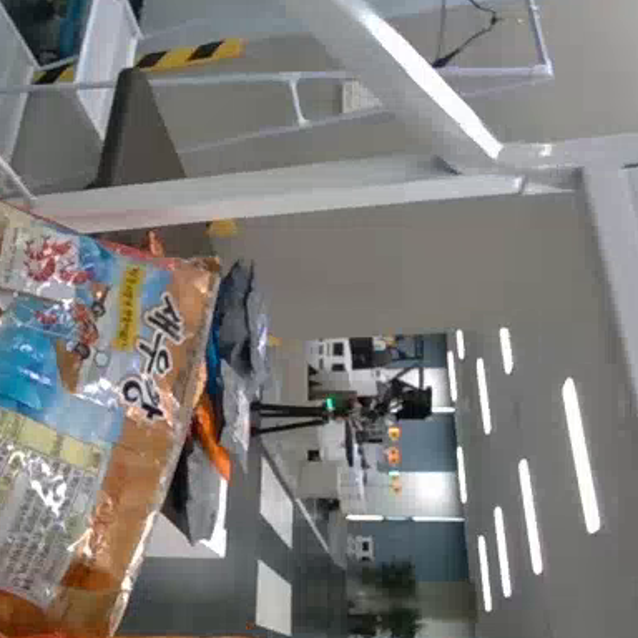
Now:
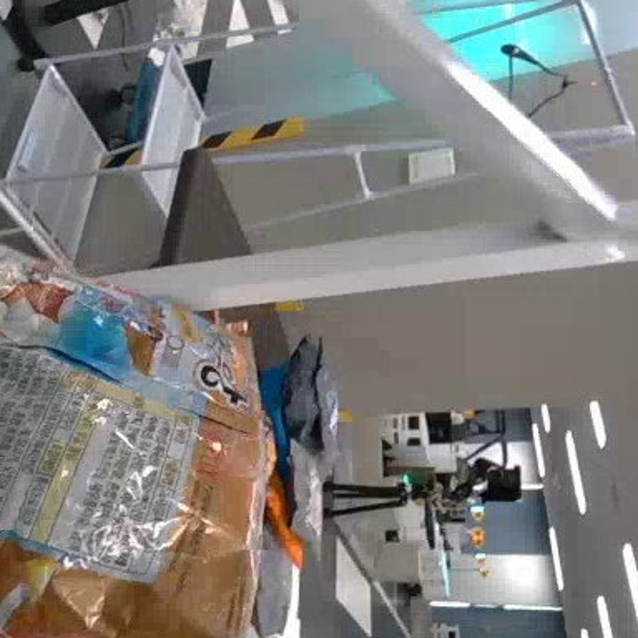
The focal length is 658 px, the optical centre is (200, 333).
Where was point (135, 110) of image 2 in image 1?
[68, 23]
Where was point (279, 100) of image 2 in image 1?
[220, 18]
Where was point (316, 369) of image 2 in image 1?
[247, 292]
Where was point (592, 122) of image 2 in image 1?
[515, 60]
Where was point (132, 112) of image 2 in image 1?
[64, 25]
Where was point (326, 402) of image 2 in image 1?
[255, 325]
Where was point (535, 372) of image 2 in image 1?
[451, 301]
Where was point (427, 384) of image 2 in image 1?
[352, 310]
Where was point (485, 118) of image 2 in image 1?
[392, 66]
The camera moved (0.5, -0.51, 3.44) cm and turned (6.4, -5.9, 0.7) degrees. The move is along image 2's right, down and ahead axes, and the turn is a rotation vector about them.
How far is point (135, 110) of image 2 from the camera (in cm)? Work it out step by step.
Match in image 1: (68, 23)
Lens distortion: small
Corrected for the turn = (68, 23) rotated by (-6.4, 5.9, -0.7) degrees = (138, 114)
Disparity in y = 114 - 110 = 4 px, too small to triangulate
Estimated depth ≈ 256.2 cm
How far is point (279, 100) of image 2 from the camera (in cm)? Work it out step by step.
Match in image 1: (220, 18)
Lens distortion: small
Corrected for the turn = (220, 18) rotated by (-6.4, 5.9, -0.7) degrees = (283, 101)
Disparity in x = 283 - 279 = 4 px, too small to triangulate
Estimated depth ≈ 218.8 cm
